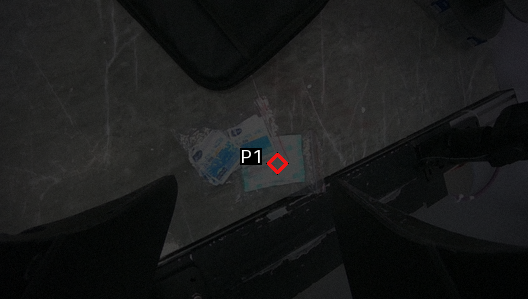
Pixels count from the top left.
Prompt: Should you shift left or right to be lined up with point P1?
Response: Right

